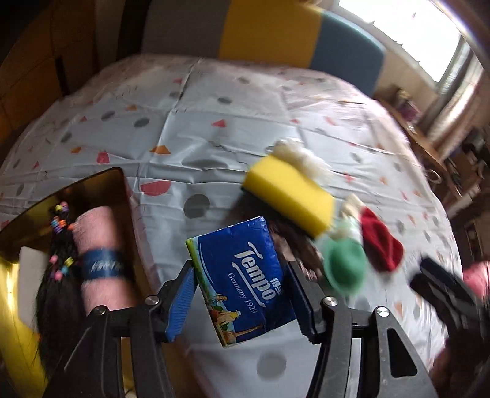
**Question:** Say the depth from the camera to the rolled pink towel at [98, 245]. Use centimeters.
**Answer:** 12.4

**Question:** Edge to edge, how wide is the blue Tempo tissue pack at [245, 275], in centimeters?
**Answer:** 5.1

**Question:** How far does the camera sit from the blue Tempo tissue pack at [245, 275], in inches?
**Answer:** 4.3

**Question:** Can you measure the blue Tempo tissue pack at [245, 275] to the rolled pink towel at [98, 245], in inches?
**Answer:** 4.9

